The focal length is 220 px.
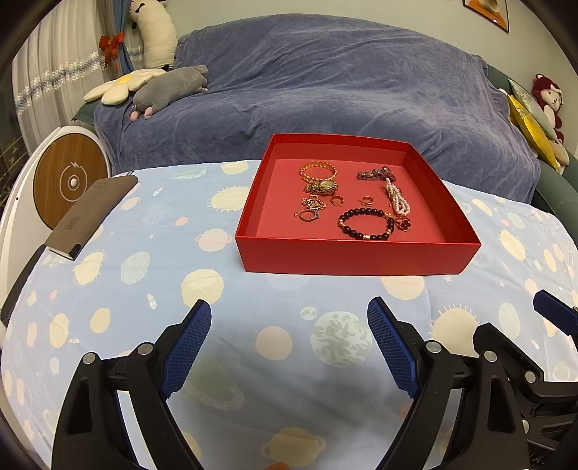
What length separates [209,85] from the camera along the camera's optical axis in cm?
99.7

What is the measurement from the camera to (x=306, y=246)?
0.183m

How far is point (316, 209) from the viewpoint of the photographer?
276 mm

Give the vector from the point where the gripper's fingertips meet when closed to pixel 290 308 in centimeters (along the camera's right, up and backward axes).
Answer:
(0.0, -2.3, -5.9)

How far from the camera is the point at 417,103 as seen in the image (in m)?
0.736

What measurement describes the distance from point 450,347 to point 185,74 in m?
1.350

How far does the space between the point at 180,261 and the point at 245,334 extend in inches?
4.52

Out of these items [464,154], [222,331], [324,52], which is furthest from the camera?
[324,52]

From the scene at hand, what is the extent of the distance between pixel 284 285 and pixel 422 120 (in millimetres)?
816

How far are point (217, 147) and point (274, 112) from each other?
25.0 cm

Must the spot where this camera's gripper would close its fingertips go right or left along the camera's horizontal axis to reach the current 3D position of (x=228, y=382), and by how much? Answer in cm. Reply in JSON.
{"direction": "left", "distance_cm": 4.8}

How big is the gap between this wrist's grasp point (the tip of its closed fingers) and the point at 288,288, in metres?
0.074

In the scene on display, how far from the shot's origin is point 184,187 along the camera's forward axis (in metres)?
0.326

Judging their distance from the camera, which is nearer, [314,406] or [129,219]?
[314,406]

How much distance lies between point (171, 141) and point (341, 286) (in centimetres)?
89.3

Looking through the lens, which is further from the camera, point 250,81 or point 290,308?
point 250,81

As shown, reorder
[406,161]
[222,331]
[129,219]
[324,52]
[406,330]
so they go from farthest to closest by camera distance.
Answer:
1. [324,52]
2. [406,161]
3. [129,219]
4. [222,331]
5. [406,330]

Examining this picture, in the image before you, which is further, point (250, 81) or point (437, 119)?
point (250, 81)

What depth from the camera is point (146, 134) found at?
0.743 metres

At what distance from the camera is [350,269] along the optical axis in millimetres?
202

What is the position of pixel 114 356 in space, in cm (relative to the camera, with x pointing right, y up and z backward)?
(-17.2, -11.1, -14.6)

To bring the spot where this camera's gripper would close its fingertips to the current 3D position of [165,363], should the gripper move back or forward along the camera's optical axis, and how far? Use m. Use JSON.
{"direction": "back", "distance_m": 0.072}

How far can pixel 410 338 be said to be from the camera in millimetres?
72

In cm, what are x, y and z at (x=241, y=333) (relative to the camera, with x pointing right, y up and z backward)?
(-4.1, -7.6, -17.5)

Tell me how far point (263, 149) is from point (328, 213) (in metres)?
0.585

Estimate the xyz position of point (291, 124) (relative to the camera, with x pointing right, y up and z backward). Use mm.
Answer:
(5, 406, -690)

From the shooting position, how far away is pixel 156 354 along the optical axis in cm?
6.2
